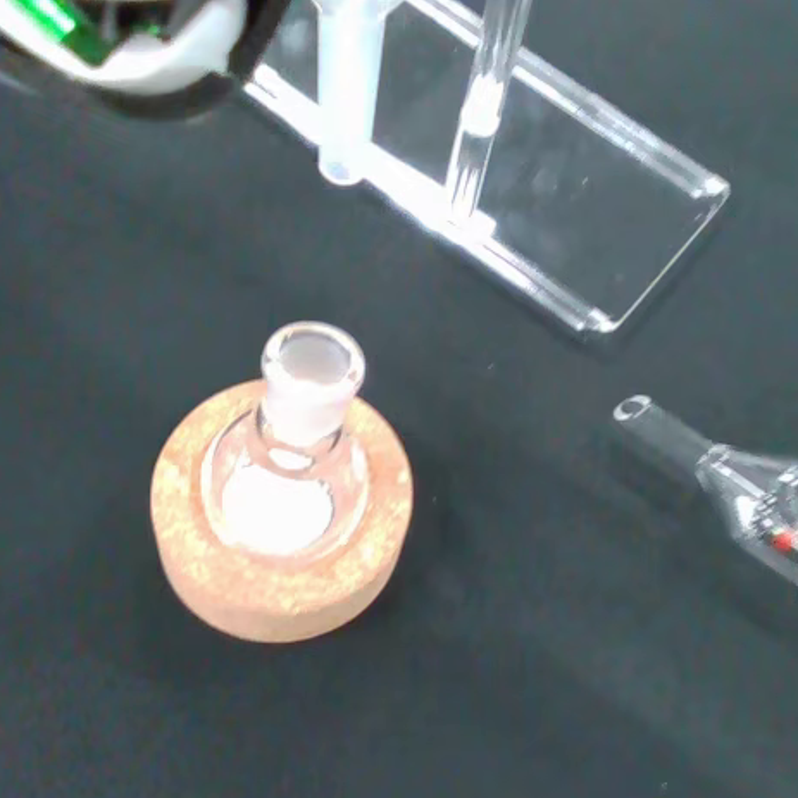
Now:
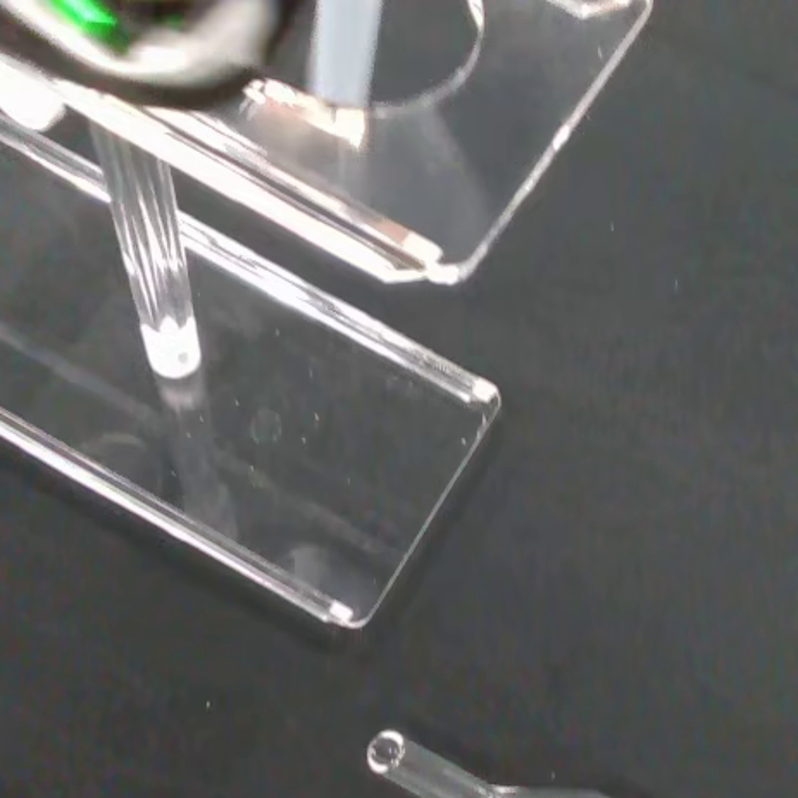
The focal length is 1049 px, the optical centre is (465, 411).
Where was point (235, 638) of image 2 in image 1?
[514, 322]
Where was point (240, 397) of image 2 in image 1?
[524, 160]
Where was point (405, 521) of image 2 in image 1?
[648, 267]
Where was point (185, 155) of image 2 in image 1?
out of view
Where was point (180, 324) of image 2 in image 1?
[501, 80]
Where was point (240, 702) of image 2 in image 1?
[517, 364]
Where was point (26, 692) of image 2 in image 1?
[361, 327]
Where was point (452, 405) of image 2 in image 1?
[688, 194]
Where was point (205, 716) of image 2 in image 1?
[491, 368]
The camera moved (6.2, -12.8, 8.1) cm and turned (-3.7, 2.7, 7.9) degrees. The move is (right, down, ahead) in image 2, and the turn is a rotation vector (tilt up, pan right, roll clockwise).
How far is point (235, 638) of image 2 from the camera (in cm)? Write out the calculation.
Same point in image 1: (514, 322)
Lens distortion: small
Corrected for the turn = (514, 322) rotated by (3.7, -2.7, -7.9) degrees = (447, 251)
Parallax in y = 251 - 638 = -387 px
Pixels from centre = 251 - 411 = -160 px
Depth = (focal length * move down - pixels from centre * move ahead) / parallax = (1049 * (-12.8) - (-160) * 8.1) / (-387) = (-13427.2 - (-1296)) / (-387) = -12131.2 / (-387) = 31.3 cm
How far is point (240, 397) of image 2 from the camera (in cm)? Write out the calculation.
Same point in image 1: (524, 160)
Lens distortion: small
Corrected for the turn = (524, 160) rotated by (3.7, -2.7, -7.9) degrees = (435, 85)
Parallax in y = 85 - 397 = -312 px
Pixels from centre = 85 - 411 = -326 px
Depth = (focal length * move down - pixels from centre * move ahead) / parallax = (1049 * (-12.8) - (-326) * 8.1) / (-312) = (-13427.2 - (-2640.6)) / (-312) = -10786.6 / (-312) = 34.6 cm
